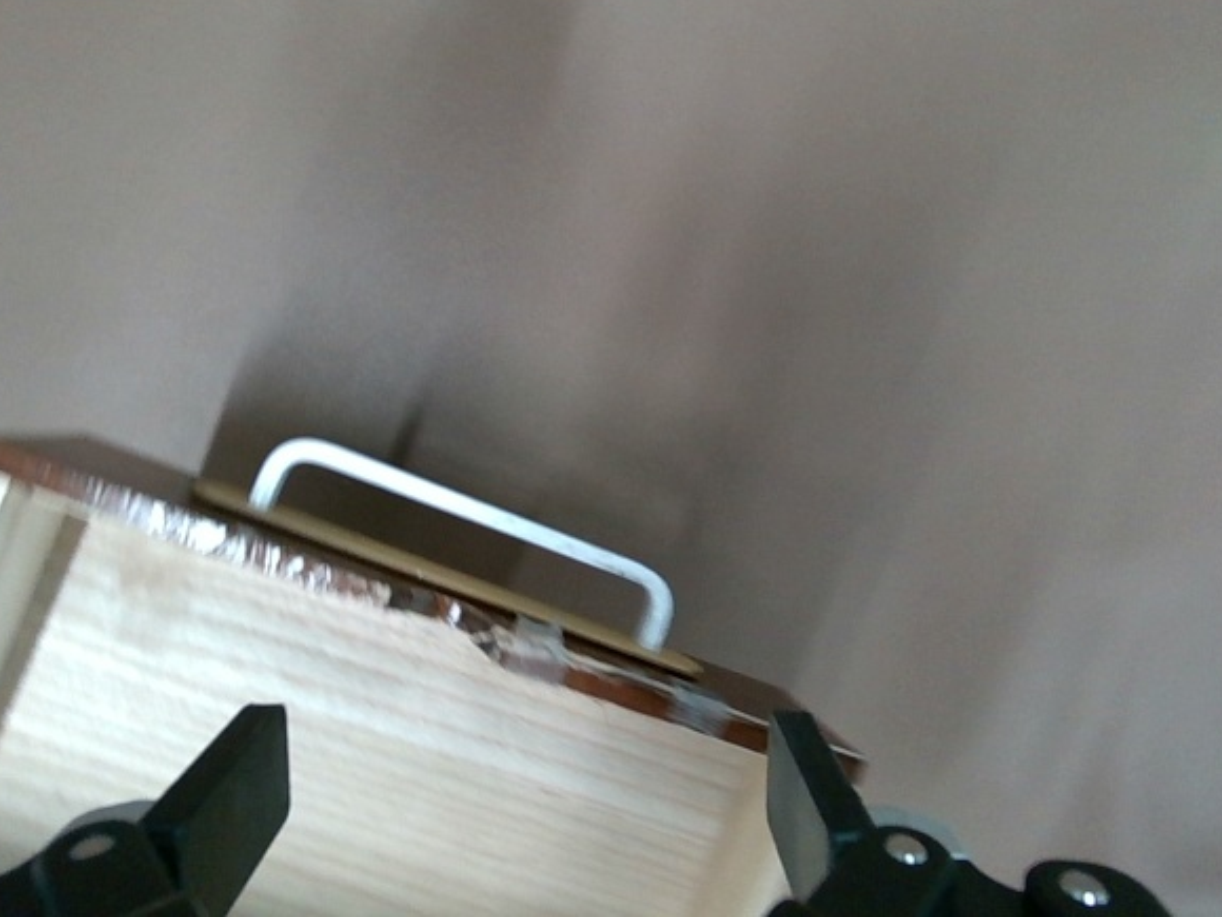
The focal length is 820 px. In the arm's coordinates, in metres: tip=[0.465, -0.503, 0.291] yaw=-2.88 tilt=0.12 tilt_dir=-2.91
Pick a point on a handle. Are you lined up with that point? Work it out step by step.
Handle: at (468, 513)
Going straight down, the gripper lands at: (502, 483)
Offset right in the image ~ -0.016 m
Offset up in the image ~ 0.014 m (measured parallel to the ground, though from here the point appears below the landing spot)
Image right, in the arm's axes = (cos(yaw), sin(yaw)) = (cos(-2.88), sin(-2.88)) = (-0.966, -0.259)
Image up, in the arm's axes = (-sin(yaw), cos(yaw)) = (0.259, -0.966)
Move = offset right * image right + offset up * image up = -0.016 * (-0.966, -0.259) + 0.014 * (0.259, -0.966) = (0.019, -0.009) m
Target = tip + move = (0.465, -0.503) + (0.019, -0.009) = (0.484, -0.512) m
Length of the move = sqrt(0.019**2 + (-0.009)**2) = 0.021 m
Lined up (within 0.02 m)? 0.021 >= 0.02, so no
